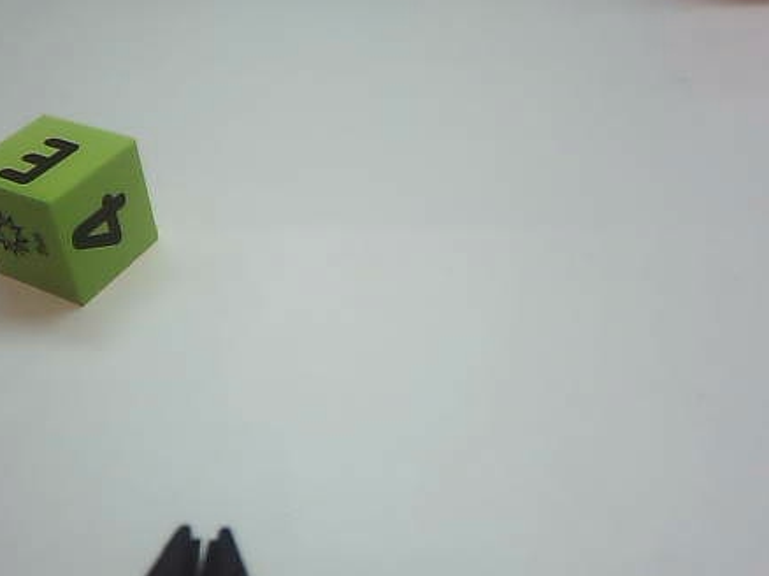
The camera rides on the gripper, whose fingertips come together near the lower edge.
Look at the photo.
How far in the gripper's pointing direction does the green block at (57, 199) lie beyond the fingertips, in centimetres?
19.3
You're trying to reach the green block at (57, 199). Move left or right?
left
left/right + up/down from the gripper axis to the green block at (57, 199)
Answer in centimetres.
left: 7.6, down: 5.4
